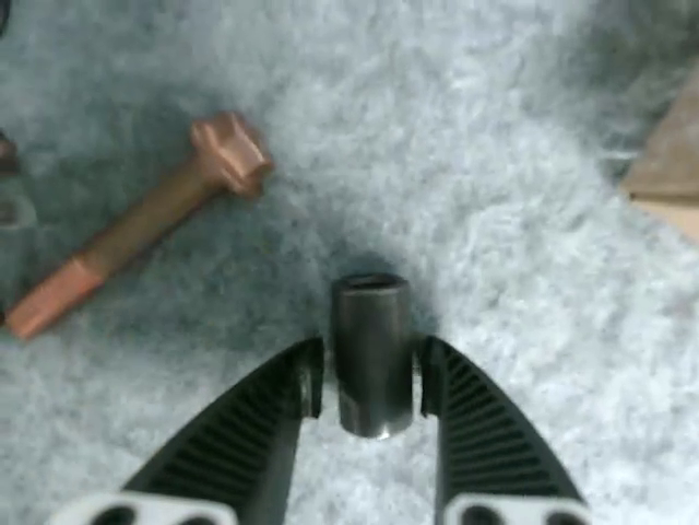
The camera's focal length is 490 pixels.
I need to know if the dark sleeve at 371,322 is closer than 23 cm to the camera. Reply YES or NO.

YES

I need to know if point 239,386 is closer than 23 cm to the camera. Reply YES or NO.

YES

I need to know if point 430,315 is closer than 7 cm to the camera. Reply YES or NO.

NO

I need to know if point 429,113 is closer than 5 cm to the camera. Reply YES or NO.

NO

